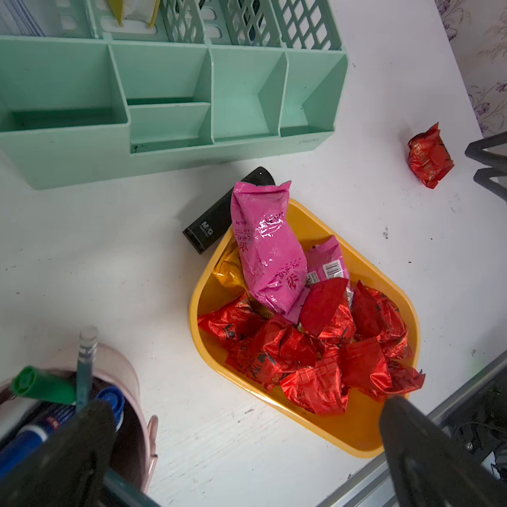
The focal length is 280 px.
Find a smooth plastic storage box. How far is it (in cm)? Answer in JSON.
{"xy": [168, 72], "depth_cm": 25.8}
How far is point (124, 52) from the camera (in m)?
0.223
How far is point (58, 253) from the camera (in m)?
0.253
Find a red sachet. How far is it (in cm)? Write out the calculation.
Pixel: (430, 162)
Opposite edges: (417, 134), (443, 177)
Span in pixels = √((443 - 417)² + (177 - 134)²) = 50 px
Real span ≈ 7.6 cm
Depth = focal length × real span / span in pixels = 280 × 7.6 / 50 = 42.6 cm
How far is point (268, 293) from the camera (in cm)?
24.2
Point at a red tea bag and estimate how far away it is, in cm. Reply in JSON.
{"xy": [314, 388], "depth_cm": 24.6}
